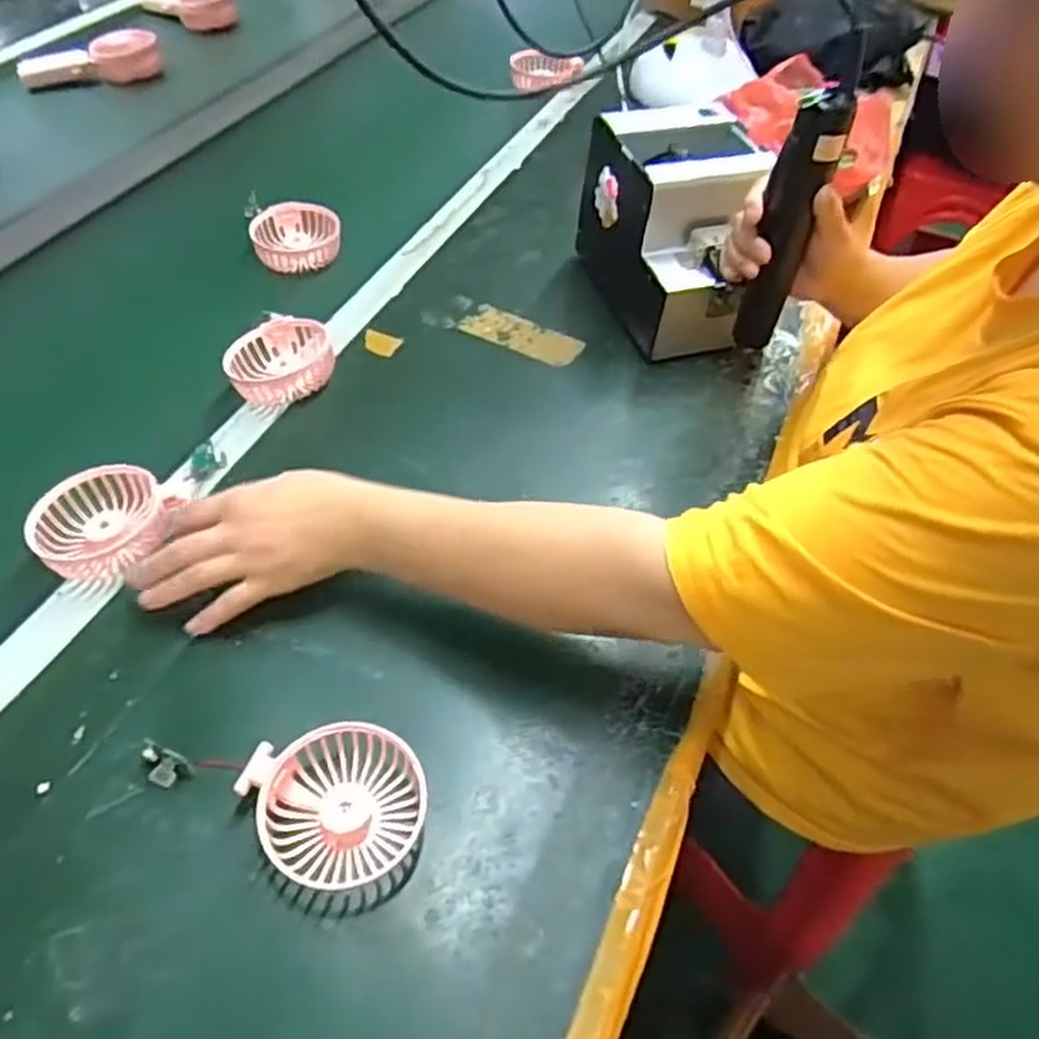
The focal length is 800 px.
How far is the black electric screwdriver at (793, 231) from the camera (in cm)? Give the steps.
Edges: (837, 84), (736, 346)
Physical span parallel to the image plane: about 21.6 cm
Apparent span = sqrt((837 - 736)^2 + (346 - 84)^2) = 281 px
Distance from the camera = focal length * physical span / apparent span = 800 * 21.6 / 281 = 61.5 cm
